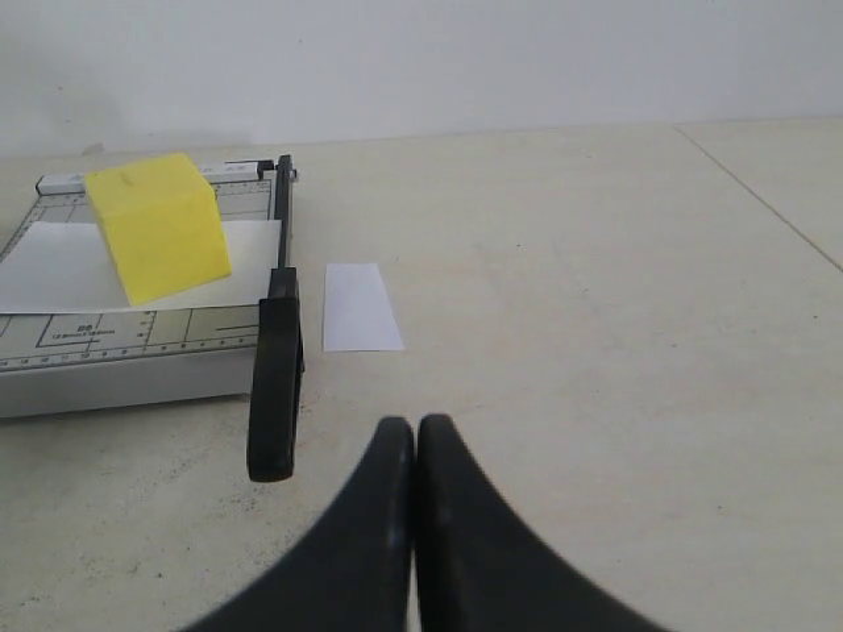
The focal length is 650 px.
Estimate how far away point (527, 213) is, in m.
0.53
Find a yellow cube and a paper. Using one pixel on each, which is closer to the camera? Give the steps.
Yellow cube: at (153, 204), depth ≈ 35.7 cm
Paper: at (361, 323), depth ≈ 42.0 cm
Compare the depths: 35.7 < 42.0
Answer: yellow cube
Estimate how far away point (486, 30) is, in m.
0.61
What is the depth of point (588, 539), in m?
0.29
